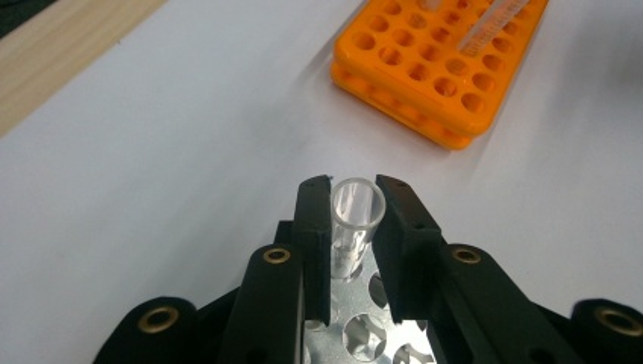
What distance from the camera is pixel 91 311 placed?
197 millimetres

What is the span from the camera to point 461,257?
7.2 centimetres

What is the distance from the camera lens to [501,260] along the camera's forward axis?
0.238 m

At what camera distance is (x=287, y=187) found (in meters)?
0.241

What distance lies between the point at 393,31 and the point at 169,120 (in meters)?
0.183

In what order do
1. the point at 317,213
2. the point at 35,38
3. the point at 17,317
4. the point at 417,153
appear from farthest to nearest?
the point at 35,38, the point at 417,153, the point at 17,317, the point at 317,213

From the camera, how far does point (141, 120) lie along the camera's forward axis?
0.248 metres

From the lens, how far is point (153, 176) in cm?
23.3

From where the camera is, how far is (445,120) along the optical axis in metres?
0.227

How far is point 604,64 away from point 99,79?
0.466 metres

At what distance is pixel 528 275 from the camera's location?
23.6 cm

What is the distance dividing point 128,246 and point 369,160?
0.180 metres

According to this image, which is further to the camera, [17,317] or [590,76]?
[590,76]

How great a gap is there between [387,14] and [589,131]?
21.2 cm

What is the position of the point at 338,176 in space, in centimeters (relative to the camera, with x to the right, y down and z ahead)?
(1.4, -0.4, 24.9)

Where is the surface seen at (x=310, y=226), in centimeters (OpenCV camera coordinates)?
(-0.2, 1.1, 7.8)

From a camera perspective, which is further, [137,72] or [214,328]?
[137,72]
